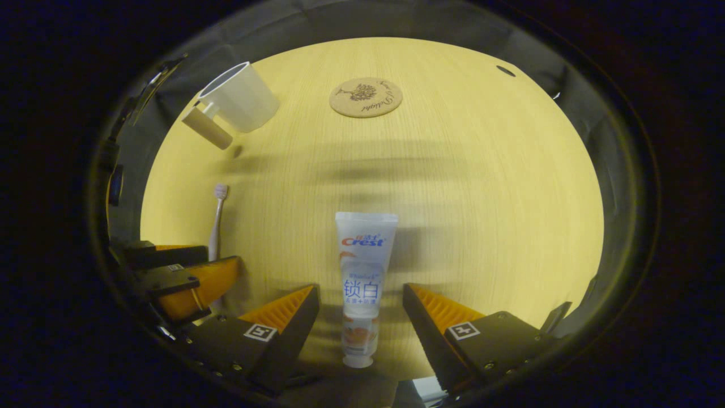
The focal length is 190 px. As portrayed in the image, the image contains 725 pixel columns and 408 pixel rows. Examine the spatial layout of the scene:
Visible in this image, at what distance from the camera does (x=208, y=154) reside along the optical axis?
19.7 centimetres

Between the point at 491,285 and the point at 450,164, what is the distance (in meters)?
0.135

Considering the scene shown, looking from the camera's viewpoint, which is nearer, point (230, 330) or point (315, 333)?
point (230, 330)

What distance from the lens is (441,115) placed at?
0.163 metres

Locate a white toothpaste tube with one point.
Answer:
(362, 277)

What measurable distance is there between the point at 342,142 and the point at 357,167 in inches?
1.44

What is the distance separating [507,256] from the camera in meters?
0.133

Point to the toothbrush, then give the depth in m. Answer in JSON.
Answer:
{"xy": [216, 218], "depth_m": 0.169}

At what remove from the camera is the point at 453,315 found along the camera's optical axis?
8.8 cm

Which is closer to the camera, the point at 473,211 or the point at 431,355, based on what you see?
the point at 431,355

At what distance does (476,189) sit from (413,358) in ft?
0.643

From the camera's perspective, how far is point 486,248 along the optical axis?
13.8 centimetres

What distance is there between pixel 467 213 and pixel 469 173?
0.149 feet

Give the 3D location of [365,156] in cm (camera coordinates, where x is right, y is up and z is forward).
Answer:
(0.6, 6.9, 16.4)

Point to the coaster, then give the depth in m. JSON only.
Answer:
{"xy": [366, 97], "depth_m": 0.175}

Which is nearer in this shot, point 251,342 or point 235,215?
point 251,342

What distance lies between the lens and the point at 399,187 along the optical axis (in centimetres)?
15.6

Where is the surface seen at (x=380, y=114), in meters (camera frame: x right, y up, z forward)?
(0.024, 0.130, 0.169)

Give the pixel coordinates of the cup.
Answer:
(241,96)

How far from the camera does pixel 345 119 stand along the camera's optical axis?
174 millimetres

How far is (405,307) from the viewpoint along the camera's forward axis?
0.136 meters
